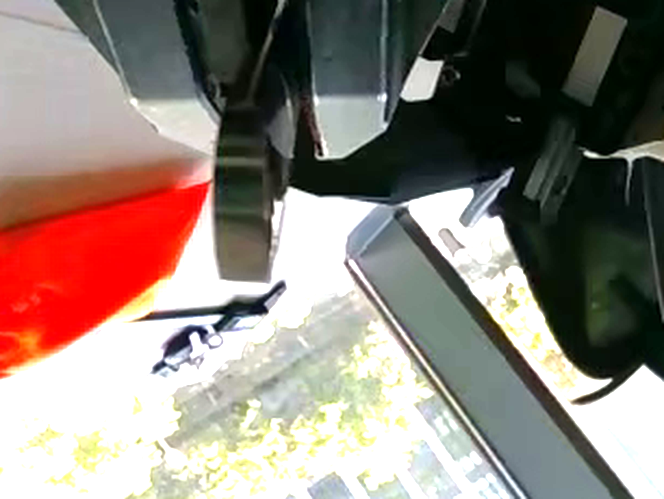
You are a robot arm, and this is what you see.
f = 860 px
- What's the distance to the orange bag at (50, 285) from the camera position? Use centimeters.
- 52 centimeters
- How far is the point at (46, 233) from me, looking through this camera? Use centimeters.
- 53 centimeters
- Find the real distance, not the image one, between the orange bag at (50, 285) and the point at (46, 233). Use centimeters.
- 3 centimeters
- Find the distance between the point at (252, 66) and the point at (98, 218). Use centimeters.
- 49 centimeters
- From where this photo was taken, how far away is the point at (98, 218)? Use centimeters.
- 55 centimeters
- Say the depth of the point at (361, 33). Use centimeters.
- 7 centimeters
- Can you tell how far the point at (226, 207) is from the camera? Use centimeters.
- 7 centimeters
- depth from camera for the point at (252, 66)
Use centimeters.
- 7 centimeters
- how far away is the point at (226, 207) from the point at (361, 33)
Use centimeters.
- 2 centimeters
